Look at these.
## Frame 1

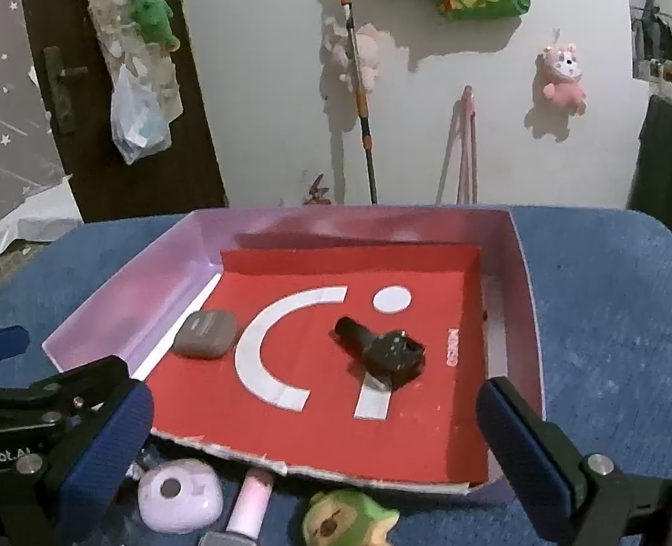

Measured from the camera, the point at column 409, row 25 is 116.8 cm away.
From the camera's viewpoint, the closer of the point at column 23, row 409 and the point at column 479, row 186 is the point at column 23, row 409.
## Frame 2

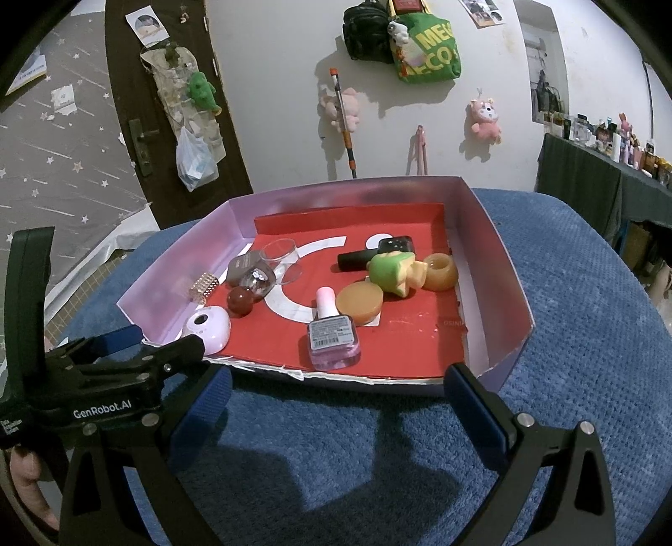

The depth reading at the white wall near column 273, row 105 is 114.7 cm.
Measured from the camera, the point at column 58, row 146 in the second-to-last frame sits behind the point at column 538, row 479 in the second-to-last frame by 73.3 cm.
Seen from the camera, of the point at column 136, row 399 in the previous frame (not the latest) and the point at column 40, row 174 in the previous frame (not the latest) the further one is the point at column 40, row 174 in the previous frame (not the latest).
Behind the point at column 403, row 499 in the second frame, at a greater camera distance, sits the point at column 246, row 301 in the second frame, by 12.9 cm.
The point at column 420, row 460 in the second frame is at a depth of 11.8 cm.
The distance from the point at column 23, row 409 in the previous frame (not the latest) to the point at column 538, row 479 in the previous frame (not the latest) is 16.1 cm.
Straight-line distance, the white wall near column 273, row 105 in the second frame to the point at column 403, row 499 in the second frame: 161.3 cm.
